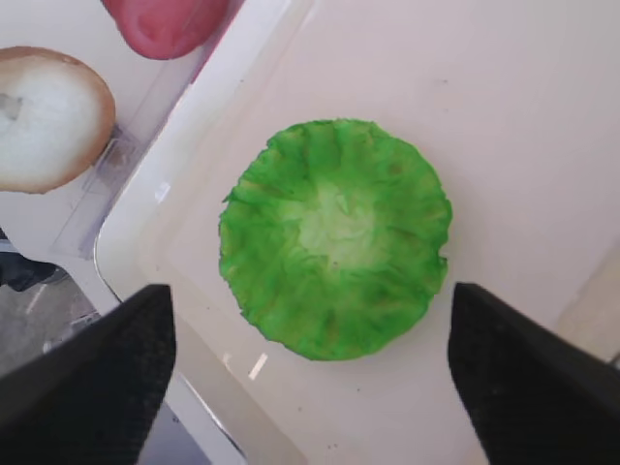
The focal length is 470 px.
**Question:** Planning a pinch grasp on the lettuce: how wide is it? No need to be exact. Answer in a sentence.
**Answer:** I'd put it at 117 mm.

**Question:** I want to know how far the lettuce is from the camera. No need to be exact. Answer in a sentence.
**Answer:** I'd say 234 mm.

